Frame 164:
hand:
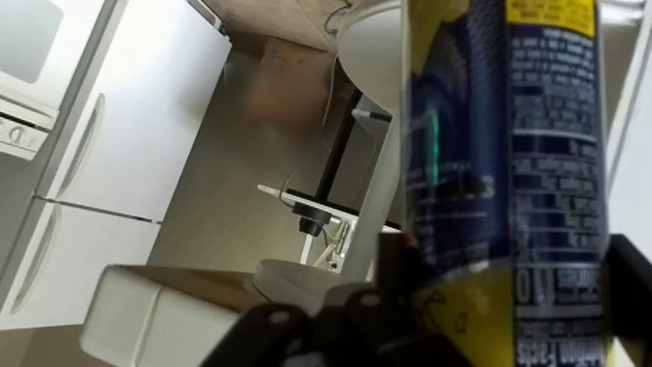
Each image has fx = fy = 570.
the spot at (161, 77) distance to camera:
2.57m
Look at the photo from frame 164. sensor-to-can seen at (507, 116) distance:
0.13m
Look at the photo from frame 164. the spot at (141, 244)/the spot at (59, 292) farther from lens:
The spot at (141, 244)
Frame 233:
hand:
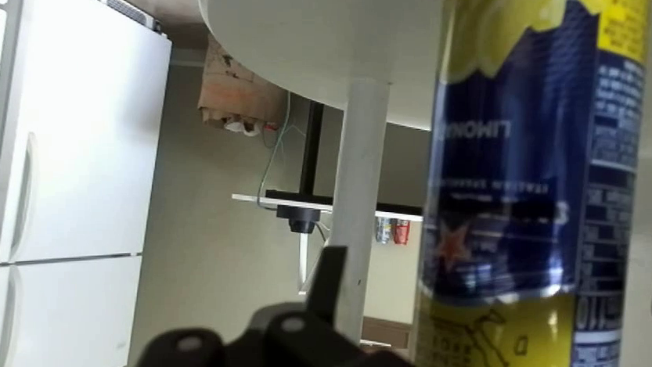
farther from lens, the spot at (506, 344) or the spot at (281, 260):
The spot at (281, 260)
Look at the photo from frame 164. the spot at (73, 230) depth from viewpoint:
2.36m
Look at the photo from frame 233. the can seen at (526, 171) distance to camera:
0.13m
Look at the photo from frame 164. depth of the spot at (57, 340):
3.35m
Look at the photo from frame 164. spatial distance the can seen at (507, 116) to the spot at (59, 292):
2.53m
